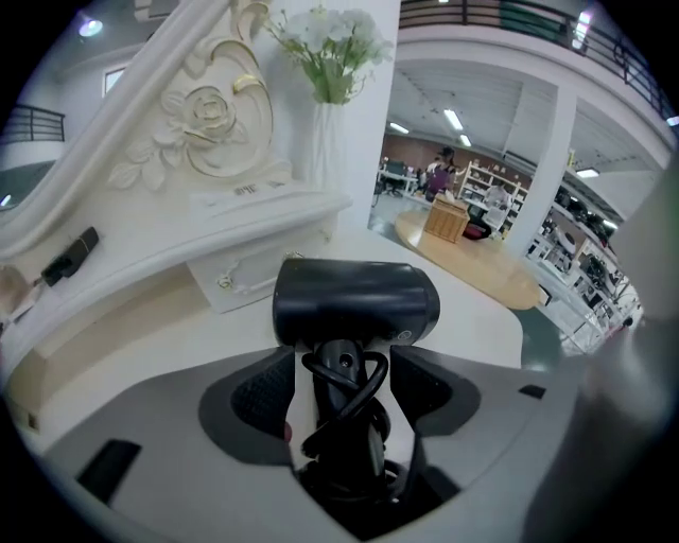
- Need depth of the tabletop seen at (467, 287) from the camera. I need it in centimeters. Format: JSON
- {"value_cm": 22.4}
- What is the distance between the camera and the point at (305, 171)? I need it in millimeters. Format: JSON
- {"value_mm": 230}
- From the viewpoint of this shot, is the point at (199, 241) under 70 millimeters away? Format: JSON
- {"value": false}
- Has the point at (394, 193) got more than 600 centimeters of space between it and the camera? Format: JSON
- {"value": false}
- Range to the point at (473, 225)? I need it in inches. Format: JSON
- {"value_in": 19.7}
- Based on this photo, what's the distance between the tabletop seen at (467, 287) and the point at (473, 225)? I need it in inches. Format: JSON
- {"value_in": 17.9}
